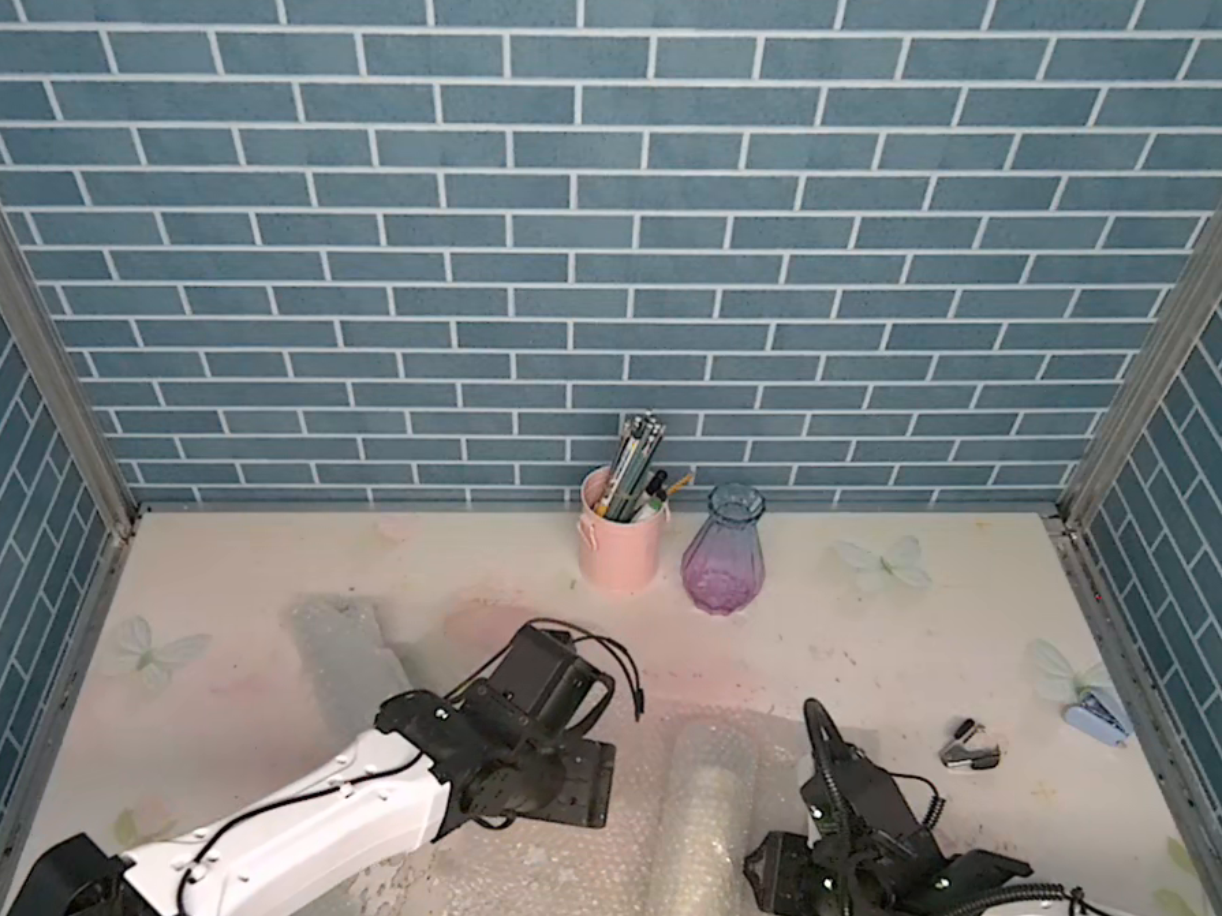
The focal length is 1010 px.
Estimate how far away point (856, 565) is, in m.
1.188
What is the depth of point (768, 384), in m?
1.132
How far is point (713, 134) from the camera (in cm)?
91.3
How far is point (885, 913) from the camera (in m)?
0.677
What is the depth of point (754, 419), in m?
1.170
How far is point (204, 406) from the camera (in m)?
1.152
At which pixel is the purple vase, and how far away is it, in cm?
(725, 557), 107.3 cm
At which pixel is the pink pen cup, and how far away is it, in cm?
(619, 554), 112.3 cm
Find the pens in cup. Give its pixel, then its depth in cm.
(635, 488), 110.1 cm
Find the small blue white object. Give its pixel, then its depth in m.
(1098, 714), 1.031 m
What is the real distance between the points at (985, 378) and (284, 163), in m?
0.775
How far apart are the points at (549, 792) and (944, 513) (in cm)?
75.9
